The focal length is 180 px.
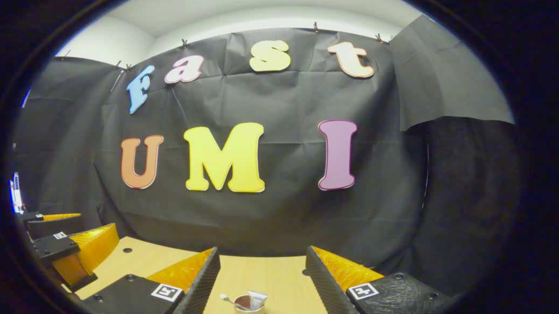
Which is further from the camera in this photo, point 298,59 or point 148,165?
point 298,59

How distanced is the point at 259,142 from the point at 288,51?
0.567 metres

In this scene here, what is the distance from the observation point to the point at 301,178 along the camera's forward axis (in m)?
0.657

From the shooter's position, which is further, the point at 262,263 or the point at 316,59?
the point at 316,59

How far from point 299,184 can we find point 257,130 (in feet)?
0.954

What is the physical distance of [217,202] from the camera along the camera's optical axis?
65.1cm

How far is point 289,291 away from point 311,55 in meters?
1.146

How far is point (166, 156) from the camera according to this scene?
2.077 feet

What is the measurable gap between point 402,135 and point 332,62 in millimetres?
515

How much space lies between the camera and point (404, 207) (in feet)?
1.999

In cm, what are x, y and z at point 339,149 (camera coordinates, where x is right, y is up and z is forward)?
(23.7, 3.9, 65.4)

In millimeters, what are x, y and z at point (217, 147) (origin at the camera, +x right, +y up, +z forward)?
(-253, 48, 668)

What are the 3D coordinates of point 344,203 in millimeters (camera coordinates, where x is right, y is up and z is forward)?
(276, -213, 655)

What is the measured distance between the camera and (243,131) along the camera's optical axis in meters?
0.674

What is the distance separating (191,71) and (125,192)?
2.507 feet

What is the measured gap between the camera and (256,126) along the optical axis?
0.677 meters

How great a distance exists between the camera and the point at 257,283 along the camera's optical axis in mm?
447

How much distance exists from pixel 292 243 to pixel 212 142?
0.607 meters

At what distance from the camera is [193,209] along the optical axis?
0.638 m

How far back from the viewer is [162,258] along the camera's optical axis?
1.604 ft

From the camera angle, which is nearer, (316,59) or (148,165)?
(148,165)
